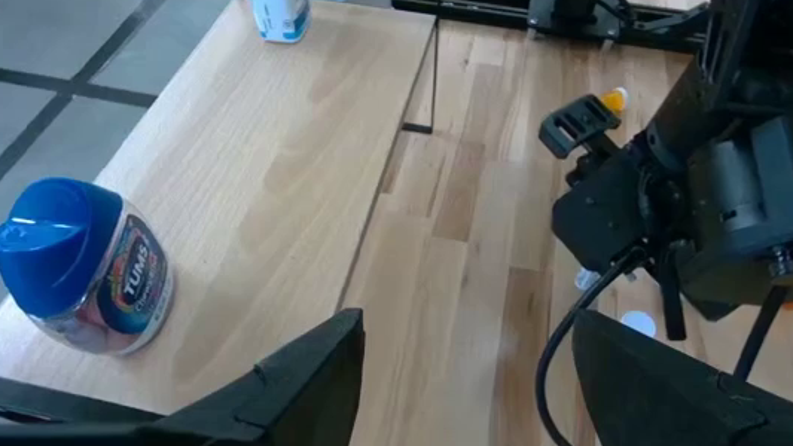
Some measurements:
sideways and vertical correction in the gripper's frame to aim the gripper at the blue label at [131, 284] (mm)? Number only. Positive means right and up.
-162, -43
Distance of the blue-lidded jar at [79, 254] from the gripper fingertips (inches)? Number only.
7.6
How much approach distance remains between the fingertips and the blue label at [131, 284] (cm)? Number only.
12.2
